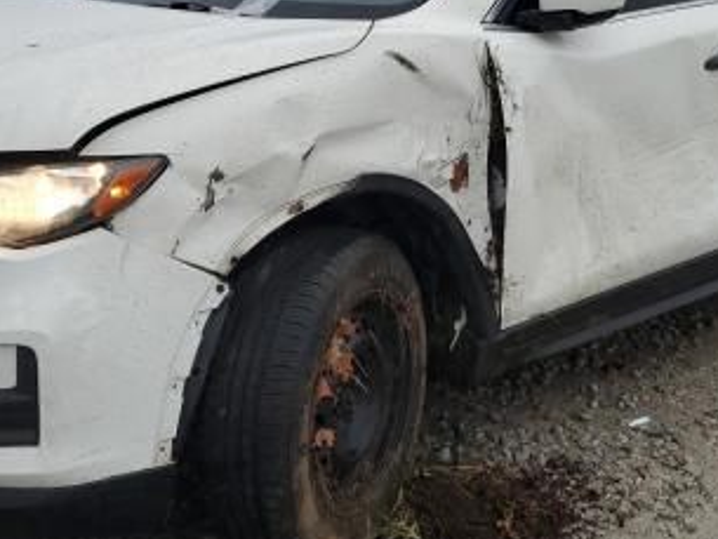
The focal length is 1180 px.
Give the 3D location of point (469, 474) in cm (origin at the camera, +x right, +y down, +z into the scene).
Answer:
(29, 54, 314)

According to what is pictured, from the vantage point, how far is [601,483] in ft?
10.5

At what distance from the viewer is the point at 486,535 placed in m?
2.89

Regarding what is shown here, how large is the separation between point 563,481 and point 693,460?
1.39 feet

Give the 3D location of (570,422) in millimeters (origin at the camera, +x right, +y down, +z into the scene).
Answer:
(624, 449, 3527)

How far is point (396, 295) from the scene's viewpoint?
2.65 meters

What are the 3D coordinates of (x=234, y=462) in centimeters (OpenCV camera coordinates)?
(-25, 38, 237)

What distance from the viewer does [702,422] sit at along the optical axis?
3.58 m

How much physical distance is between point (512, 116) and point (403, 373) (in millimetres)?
655

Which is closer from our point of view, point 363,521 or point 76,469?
point 76,469

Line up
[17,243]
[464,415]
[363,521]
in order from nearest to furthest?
[17,243] < [363,521] < [464,415]

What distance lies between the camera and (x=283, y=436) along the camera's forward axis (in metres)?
2.36

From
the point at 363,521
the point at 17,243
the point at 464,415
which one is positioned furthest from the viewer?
the point at 464,415

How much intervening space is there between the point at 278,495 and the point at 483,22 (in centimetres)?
120

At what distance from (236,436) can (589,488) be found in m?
1.20

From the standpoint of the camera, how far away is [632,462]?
332cm

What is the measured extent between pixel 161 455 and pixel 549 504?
3.93 ft

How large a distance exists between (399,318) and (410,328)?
57mm

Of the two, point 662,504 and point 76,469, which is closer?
point 76,469

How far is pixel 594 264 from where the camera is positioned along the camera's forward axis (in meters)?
3.08

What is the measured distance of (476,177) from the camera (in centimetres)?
273

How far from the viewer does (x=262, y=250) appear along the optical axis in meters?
2.40

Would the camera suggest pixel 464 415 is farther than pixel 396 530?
Yes
